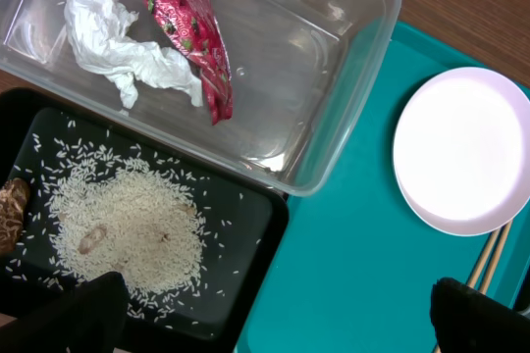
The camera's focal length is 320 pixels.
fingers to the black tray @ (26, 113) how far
320 mm
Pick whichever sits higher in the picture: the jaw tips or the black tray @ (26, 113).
the black tray @ (26, 113)
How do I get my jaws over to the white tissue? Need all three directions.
left by 139 mm, up by 45 mm, forward by 217 mm
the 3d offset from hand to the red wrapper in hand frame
left by 86 mm, up by 77 mm, forward by 245 mm
